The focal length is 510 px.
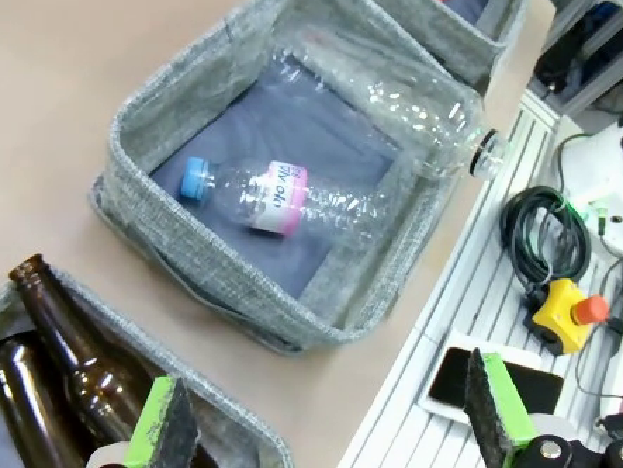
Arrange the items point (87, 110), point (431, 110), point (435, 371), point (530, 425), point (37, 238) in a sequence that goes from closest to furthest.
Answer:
point (530, 425), point (37, 238), point (87, 110), point (431, 110), point (435, 371)

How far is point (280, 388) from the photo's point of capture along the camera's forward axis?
0.392 meters

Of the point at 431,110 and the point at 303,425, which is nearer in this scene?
the point at 303,425

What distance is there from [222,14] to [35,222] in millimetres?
292

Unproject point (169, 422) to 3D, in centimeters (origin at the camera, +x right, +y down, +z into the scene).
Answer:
(-3.5, 4.6, 11.6)

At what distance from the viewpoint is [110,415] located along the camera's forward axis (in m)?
0.273

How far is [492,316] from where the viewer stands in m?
0.653

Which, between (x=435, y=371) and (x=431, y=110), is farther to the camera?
(x=435, y=371)

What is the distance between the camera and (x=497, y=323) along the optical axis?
25.66 inches

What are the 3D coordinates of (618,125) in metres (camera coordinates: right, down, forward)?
(0.479, -0.171, 0.688)

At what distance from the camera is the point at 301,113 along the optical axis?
1.581 ft

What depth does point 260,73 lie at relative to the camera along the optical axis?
1.546ft

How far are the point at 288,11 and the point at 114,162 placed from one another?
0.241m

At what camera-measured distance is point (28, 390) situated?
27.5 cm

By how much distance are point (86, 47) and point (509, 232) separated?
1.955 feet

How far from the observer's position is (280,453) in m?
0.299

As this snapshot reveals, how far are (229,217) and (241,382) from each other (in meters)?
0.134

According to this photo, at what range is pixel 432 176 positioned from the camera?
0.425m

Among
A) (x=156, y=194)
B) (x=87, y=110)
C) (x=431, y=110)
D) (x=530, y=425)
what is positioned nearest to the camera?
(x=530, y=425)

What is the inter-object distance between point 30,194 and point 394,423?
45.0 cm

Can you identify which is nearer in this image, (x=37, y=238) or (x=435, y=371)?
(x=37, y=238)

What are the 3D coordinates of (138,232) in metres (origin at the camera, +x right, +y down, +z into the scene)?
(-0.128, -0.001, 0.365)

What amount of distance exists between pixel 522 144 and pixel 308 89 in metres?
0.474
